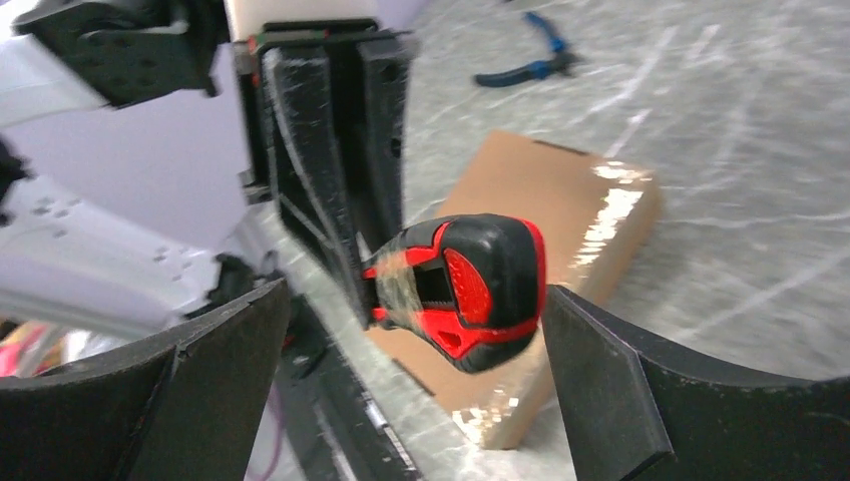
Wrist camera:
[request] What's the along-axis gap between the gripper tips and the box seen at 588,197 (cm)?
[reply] About 18.7 cm, forward only.
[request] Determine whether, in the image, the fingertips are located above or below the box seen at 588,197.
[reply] The fingertips appear below the box seen at 588,197 in the image.
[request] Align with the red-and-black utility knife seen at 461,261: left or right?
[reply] Right, that's it.
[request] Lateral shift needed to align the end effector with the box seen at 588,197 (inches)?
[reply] Around 5.5 in to the right.
